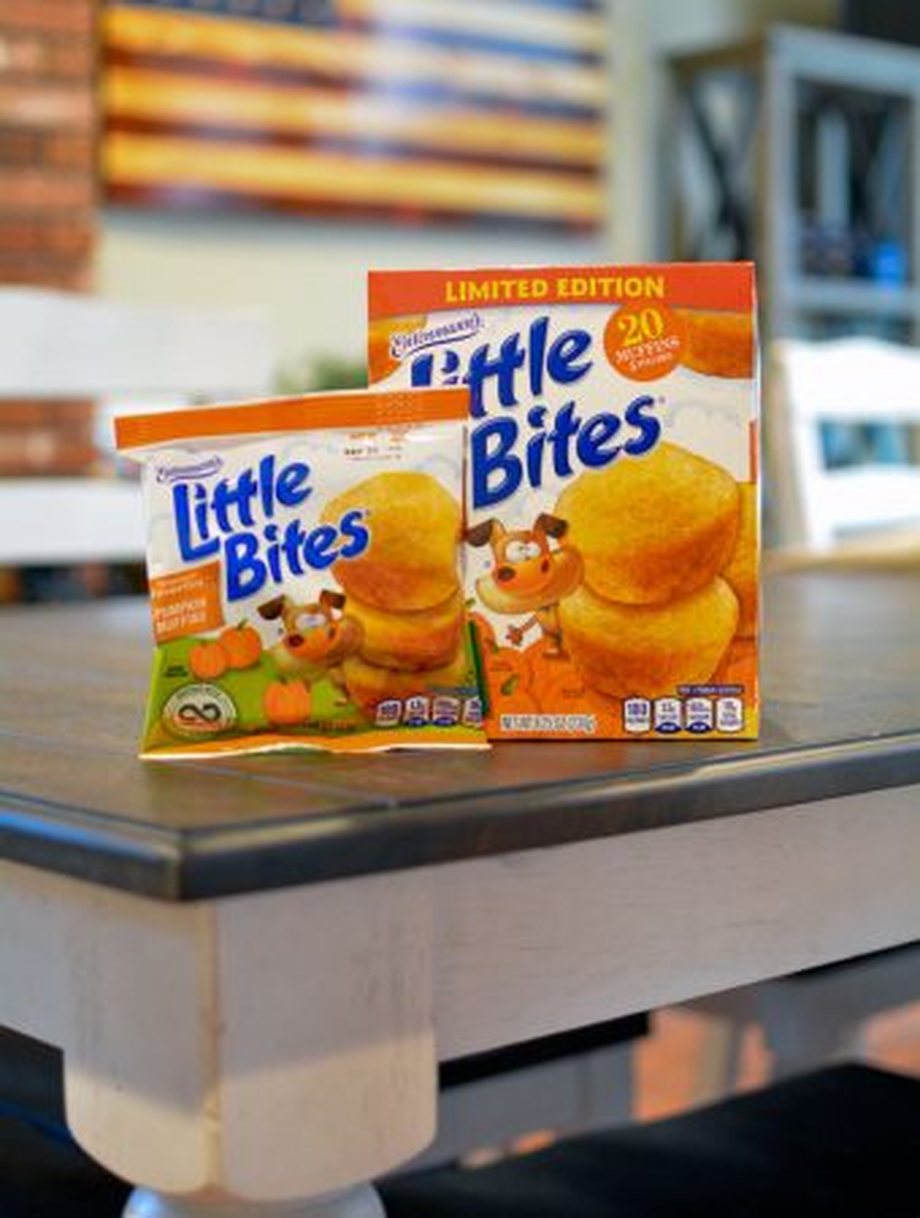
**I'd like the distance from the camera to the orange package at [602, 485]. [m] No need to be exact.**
I'd say 1.27 meters.

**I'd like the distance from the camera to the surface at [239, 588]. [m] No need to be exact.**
I'd say 1.20 meters.

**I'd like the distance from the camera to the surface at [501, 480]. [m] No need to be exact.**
I'd say 1.28 meters.

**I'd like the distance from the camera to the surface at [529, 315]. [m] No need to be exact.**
I'd say 1.28 meters.

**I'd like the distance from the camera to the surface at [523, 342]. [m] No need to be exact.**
I'd say 1.28 meters.

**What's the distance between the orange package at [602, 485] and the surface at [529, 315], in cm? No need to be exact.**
Roughly 8 centimeters in a straight line.

